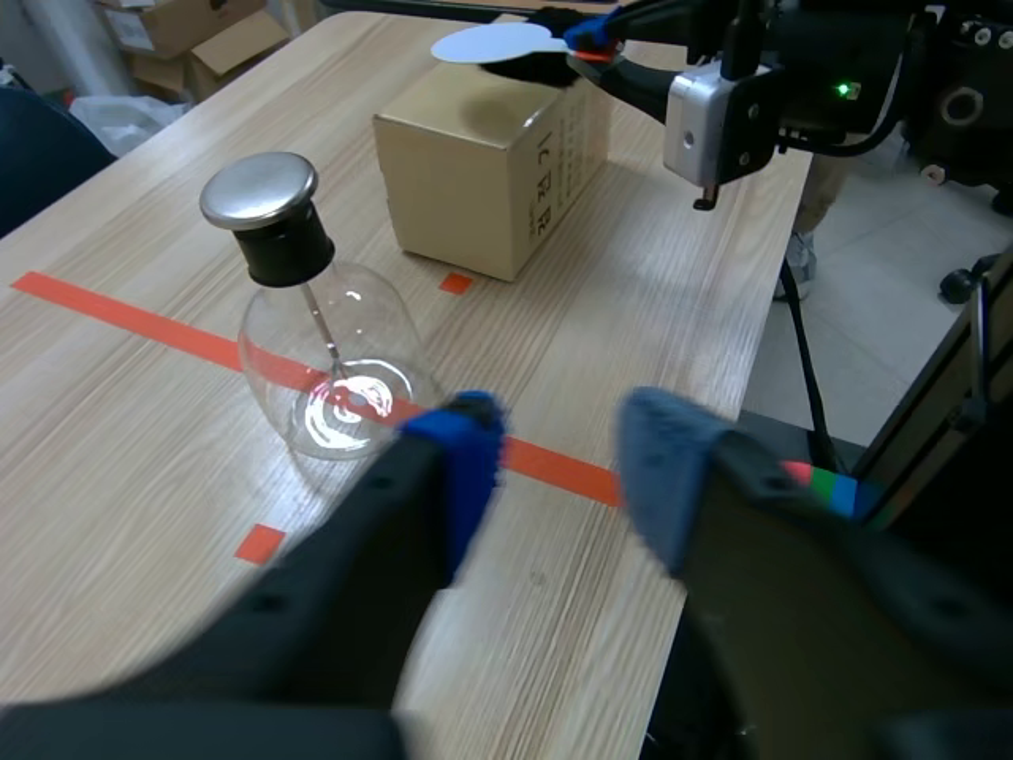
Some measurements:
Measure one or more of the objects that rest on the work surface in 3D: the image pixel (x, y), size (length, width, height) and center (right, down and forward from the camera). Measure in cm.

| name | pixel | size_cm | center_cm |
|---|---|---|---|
| clear glass bottle | [331, 353] | [7.7, 6.2, 15.2] | [-9.1, -2.3, 30.7] |

